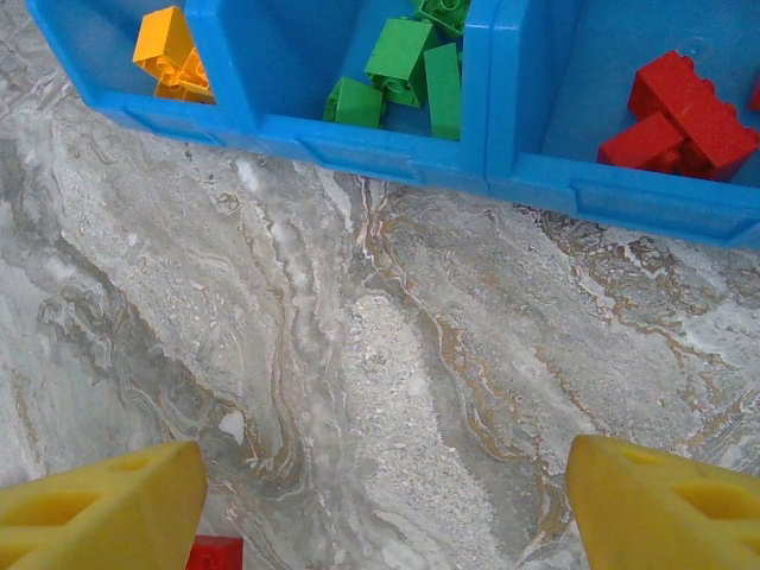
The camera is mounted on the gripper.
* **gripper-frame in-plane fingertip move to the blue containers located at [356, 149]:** 1.4 centimeters left, then 3.1 centimeters up
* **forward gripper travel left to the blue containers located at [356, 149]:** 19.2 centimeters
